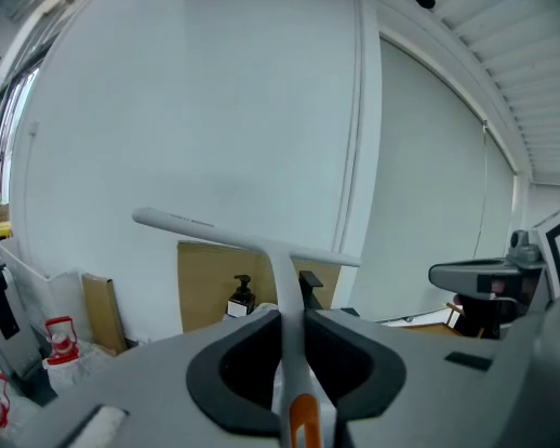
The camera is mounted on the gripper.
- What distance is the handle at (287, 290) from the camera at, in centimeters? Reply in plain English.
- The handle at (287, 290) lies at roughly 10.9 cm from the camera.
- how far the handle at (287, 290) from the spot at pixel (143, 194)
Measure in centimeters. Reply in plain English.
- distance from the handle at (287, 290) to the spot at pixel (143, 194) is roughly 64.7 cm
- What's the camera's distance to the spot at pixel (143, 194), in centimeters? Reply in plain English.
- In this image, the depth of the spot at pixel (143, 194) is roughly 49.2 cm.
- How far does the camera sit from the spot at pixel (297, 213), in centimeters? Reply in plain English.
- The estimated depth of the spot at pixel (297, 213) from the camera is 57.4 cm.
- What's the as-the-crow-flies distance from the spot at pixel (297, 213) to the spot at pixel (174, 147), in centimeters? Reply in plain English.
- Taking depth into account, the spot at pixel (297, 213) and the spot at pixel (174, 147) are 49.4 cm apart.
- Range to the spot at pixel (391, 148), in centimeters? Reply in plain English.
- The estimated depth of the spot at pixel (391, 148) from the camera is 74.4 cm.
